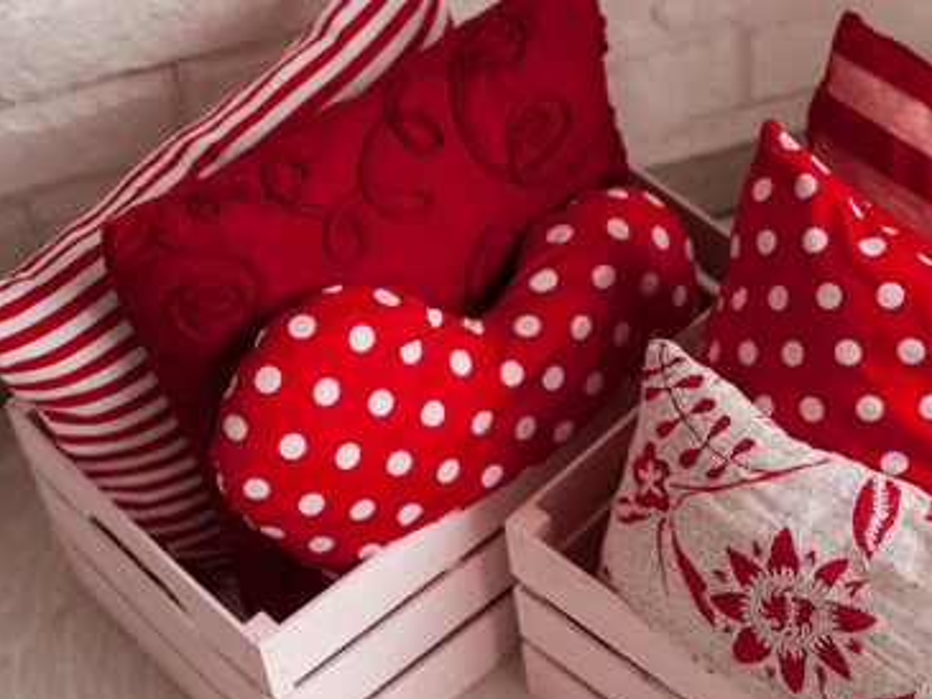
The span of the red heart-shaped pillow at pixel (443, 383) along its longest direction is 0.30 metres.
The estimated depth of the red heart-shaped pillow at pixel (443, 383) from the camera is 1.53 metres.
